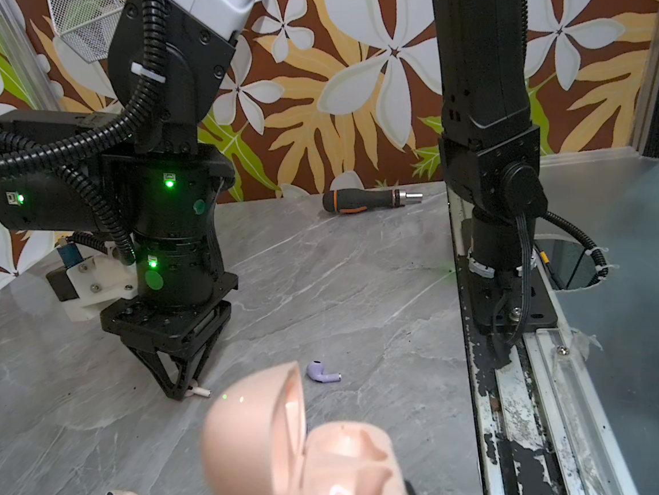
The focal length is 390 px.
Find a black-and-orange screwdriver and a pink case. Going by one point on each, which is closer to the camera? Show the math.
Black-and-orange screwdriver: pixel (342, 199), depth ≈ 59.6 cm
Pink case: pixel (254, 482), depth ≈ 6.5 cm
Comparison: 6.5 < 59.6
Answer: pink case
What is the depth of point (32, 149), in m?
0.20
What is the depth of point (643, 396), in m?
0.29
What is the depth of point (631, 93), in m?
0.57
